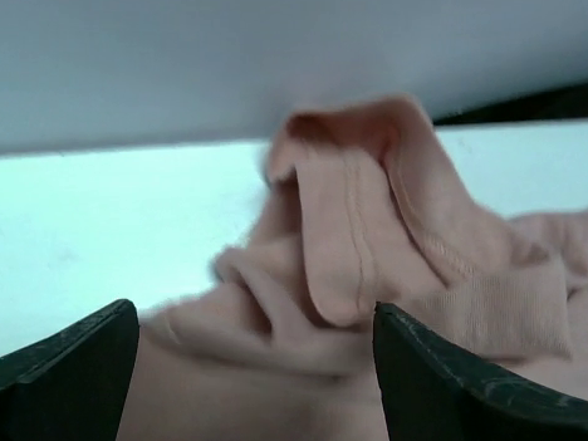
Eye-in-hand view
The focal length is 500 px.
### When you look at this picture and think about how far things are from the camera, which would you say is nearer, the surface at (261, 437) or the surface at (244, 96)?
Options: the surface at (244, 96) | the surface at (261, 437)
the surface at (261, 437)

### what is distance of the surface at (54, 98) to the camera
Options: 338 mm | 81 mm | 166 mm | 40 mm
166 mm

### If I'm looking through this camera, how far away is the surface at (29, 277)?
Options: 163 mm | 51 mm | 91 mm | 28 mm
163 mm

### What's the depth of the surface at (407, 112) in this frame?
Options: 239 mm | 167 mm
167 mm

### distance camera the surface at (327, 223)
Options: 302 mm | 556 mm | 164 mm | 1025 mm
164 mm

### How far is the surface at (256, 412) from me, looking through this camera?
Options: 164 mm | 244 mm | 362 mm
164 mm

